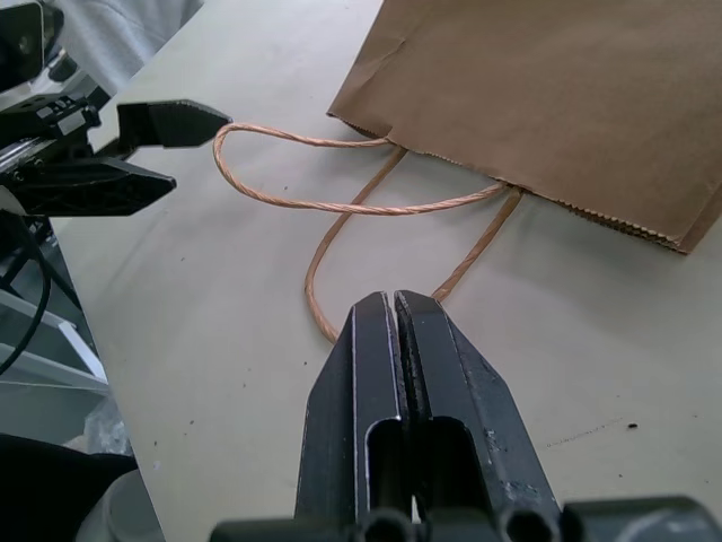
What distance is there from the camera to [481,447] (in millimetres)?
58

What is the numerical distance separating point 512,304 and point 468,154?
73mm

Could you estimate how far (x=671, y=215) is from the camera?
0.134 m

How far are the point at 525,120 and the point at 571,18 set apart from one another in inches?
1.82

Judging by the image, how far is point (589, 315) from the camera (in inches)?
5.53

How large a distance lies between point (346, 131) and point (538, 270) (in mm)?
154

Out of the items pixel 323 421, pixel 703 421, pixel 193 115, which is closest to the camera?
pixel 323 421

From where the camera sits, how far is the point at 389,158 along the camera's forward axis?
233 mm

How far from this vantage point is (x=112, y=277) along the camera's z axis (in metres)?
0.315

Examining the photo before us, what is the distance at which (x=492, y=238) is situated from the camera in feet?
0.572

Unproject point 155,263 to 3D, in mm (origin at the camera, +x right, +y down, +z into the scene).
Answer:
(-132, -5, 293)

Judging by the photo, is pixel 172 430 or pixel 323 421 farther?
pixel 172 430

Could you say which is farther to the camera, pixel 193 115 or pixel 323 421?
pixel 193 115

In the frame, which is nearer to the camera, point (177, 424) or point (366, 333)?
point (366, 333)

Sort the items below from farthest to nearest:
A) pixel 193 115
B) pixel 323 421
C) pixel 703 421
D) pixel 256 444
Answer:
pixel 193 115 → pixel 256 444 → pixel 703 421 → pixel 323 421

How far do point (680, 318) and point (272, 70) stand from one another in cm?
34.5

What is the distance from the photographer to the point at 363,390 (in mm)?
66

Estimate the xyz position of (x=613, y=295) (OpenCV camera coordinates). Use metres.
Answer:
(0.082, 0.008, 0.140)

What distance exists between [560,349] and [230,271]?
173mm

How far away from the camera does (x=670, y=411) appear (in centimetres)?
11.7

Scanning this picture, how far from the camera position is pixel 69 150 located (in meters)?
0.239

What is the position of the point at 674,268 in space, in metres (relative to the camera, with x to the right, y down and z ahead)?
(0.098, -0.001, 0.135)

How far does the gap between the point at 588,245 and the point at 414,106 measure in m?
0.114
